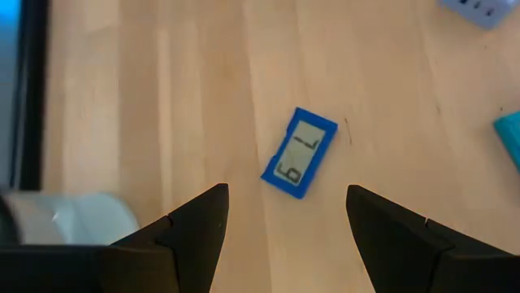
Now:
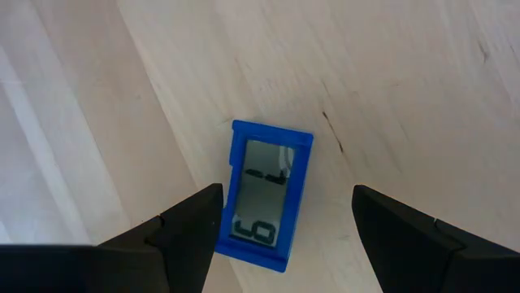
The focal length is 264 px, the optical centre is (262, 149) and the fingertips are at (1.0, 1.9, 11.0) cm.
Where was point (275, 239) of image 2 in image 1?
[300, 180]
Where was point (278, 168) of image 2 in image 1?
[312, 140]
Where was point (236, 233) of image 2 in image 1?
[277, 172]
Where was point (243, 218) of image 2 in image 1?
[283, 164]
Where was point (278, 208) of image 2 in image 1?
[306, 163]
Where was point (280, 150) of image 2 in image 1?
[317, 130]
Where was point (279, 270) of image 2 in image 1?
[298, 197]
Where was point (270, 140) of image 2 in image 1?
[313, 123]
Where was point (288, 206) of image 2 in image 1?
[312, 163]
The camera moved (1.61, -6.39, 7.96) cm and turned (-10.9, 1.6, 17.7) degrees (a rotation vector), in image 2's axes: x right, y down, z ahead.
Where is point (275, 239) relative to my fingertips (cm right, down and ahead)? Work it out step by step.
Same point in image 1: (300, 180)
Lens distortion: small
Without the rotation = (300, 180) rotated by (10.9, -1.6, -17.7) degrees = (292, 119)
Parallax in y = 119 − 239 = -120 px
Pixels from centre = 119 − 149 = -30 px
Depth = (focal length × move down − pixels from centre × move ahead) / parallax = (264 × (-6.39) − (-30) × 7.96) / (-120) = (-1686.96 − (-238.8)) / (-120) = -1448.16 / (-120) = 12.1 cm
Right of the camera = (x − centre x) × depth / focal length = (275 − 262) × 12.1 / 264 = 0.6 cm
Down from the camera = (y − centre y) × depth / focal length = (239 − 149) × 12.1 / 264 = 4.1 cm
Offset = (right, down, depth) − fingertips = (0.6, 4.1, 12.1) − (1.0, 1.9, 11.0) = (-0.4, 2.2, 1.1) cm
Between the fingers? no
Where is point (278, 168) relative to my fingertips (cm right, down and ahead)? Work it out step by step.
Same point in image 1: (312, 140)
Lens distortion: small
Without the rotation = (312, 140) rotated by (10.9, -1.6, -17.7) degrees = (293, 76)
Parallax in y = 76 − 168 = -92 px
Pixels from centre = 76 − 149 = -73 px
Depth = (focal length × move down − pixels from centre × move ahead) / parallax = (264 × (-6.39) − (-73) × 7.96) / (-92) = (-1686.96 − (-581.08)) / (-92) = -1105.88 / (-92) = 12.0 cm
Right of the camera = (x − centre x) × depth / focal length = (278 − 262) × 12.0 / 264 = 0.7 cm
Down from the camera = (y − centre y) × depth / focal length = (168 − 149) × 12.0 / 264 = 0.9 cm
Offset = (right, down, depth) − fingertips = (0.7, 0.9, 12.0) − (1.0, 1.9, 11.0) = (-0.3, -1.0, 1.0) cm
Between the fingers? maybe
